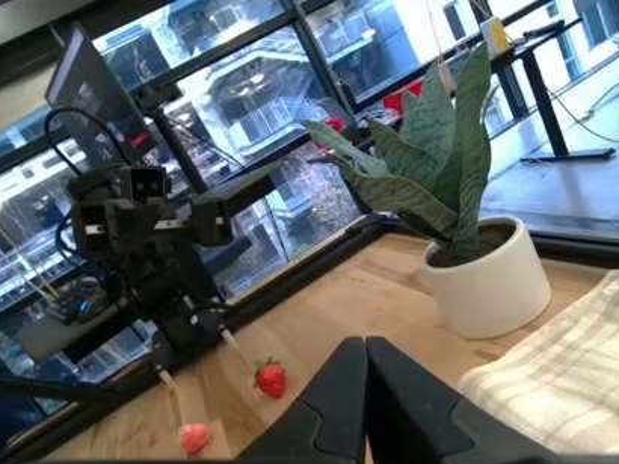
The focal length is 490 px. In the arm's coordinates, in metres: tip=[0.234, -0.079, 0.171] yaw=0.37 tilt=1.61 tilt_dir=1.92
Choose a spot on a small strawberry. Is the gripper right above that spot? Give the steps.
Small strawberry: at (271, 372)
Going straight down, the gripper lands: below the image
Offset right in the image ~ -0.154 m
Offset up in the image ~ 0.366 m
Image right, in the arm's axes = (cos(yaw), sin(yaw)) = (cos(0.37), sin(0.37)) = (0.932, 0.362)
Image up, in the arm's axes = (-sin(yaw), cos(yaw)) = (-0.362, 0.932)
Move = offset right * image right + offset up * image up = -0.154 * (0.932, 0.362) + 0.366 * (-0.362, 0.932) = (-0.276, 0.285) m
Goal = tip + move = (0.234, -0.079) + (-0.276, 0.285) = (-0.042, 0.206) m
Length of the move = sqrt((-0.276)**2 + 0.285**2) = 0.397 m
Lined up (within 0.02 m)? 0.397 >= 0.02, so no
